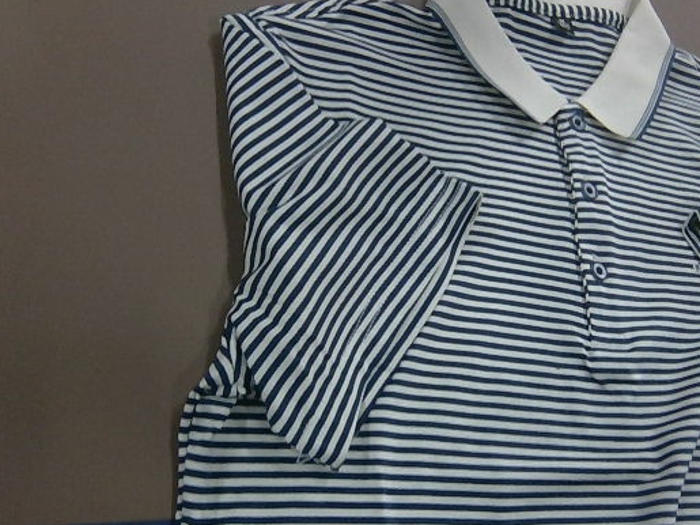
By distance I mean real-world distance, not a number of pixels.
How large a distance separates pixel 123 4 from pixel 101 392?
0.20 meters

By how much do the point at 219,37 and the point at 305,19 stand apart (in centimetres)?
5.2

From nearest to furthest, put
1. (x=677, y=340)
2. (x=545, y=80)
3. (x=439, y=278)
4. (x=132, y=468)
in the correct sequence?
(x=132, y=468), (x=439, y=278), (x=677, y=340), (x=545, y=80)

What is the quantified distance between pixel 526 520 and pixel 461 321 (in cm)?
10.1

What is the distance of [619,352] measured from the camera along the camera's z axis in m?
0.35

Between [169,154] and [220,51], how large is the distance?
70 mm

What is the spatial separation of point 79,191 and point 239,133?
0.08 m

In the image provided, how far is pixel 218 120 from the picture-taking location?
32.8 cm

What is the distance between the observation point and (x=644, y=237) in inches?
15.25

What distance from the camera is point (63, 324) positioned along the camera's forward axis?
10.59 inches

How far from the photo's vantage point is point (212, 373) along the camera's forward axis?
0.28m

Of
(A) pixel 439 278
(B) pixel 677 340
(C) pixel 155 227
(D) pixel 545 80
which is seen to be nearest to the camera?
(C) pixel 155 227

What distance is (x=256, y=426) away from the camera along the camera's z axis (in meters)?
0.28

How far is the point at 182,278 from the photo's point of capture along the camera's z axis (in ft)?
0.96

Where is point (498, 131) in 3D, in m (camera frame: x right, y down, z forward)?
(0.090, -0.079, 0.383)

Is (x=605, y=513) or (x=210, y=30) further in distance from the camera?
(x=210, y=30)

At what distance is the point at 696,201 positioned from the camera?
0.41m

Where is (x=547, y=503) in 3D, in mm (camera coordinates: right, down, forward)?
(97, 119, 303)

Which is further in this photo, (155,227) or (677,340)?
(677,340)

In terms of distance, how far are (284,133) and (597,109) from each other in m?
0.21

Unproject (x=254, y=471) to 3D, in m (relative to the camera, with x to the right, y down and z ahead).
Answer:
(-0.041, 0.090, 0.269)

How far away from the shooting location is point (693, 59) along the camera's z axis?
46.4cm

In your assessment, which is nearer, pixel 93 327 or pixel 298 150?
pixel 93 327
